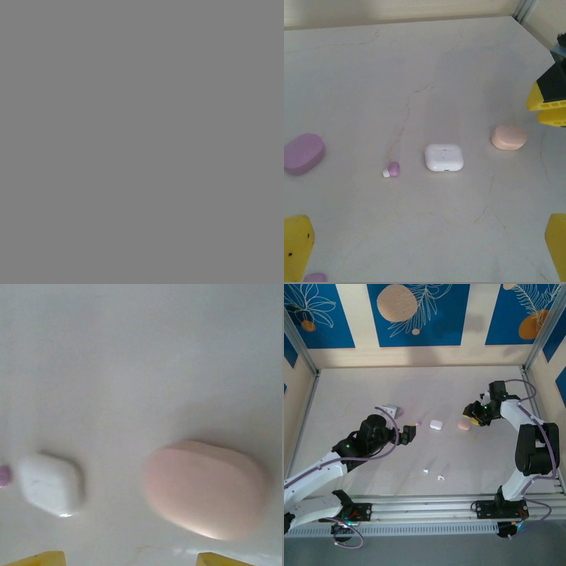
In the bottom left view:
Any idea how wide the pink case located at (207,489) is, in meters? 0.059 meters.
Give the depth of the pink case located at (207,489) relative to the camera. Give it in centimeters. 13.2 centimeters.
